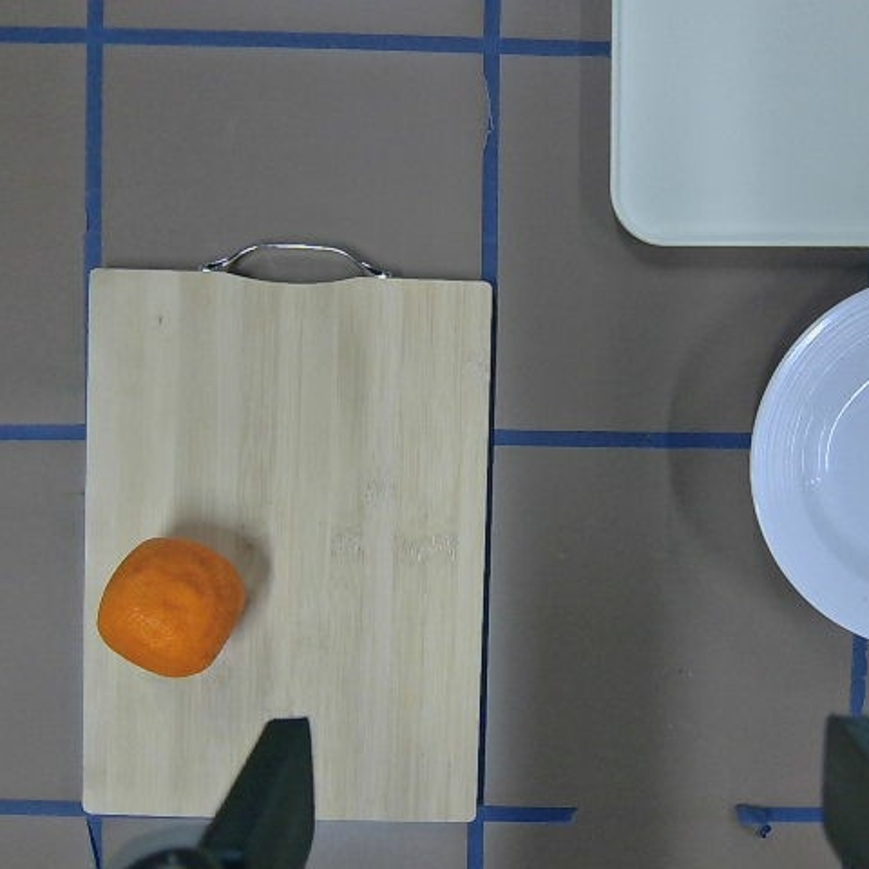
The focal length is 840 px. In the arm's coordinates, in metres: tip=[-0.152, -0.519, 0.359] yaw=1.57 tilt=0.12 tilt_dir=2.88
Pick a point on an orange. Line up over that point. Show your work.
Orange: at (174, 596)
Spot straight below the gripper: (503, 530)
Offset right in the image ~ -0.178 m
Offset up in the image ~ -0.023 m
Image right, in the arm's axes = (cos(yaw), sin(yaw)) = (cos(1.57), sin(1.57)) = (0.001, 1.000)
Image up, in the arm's axes = (-sin(yaw), cos(yaw)) = (-1.000, 0.001)
Move = offset right * image right + offset up * image up = -0.178 * (0.001, 1.000) + (-0.023) * (-1.000, 0.001) = (0.023, -0.178) m
Goal = tip + move = (-0.152, -0.519) + (0.023, -0.178) = (-0.129, -0.697) m
Distance to move = sqrt(0.023**2 + (-0.178)**2) = 0.179 m
Lined up already (within 0.02 m)? 0.179 >= 0.02, so no
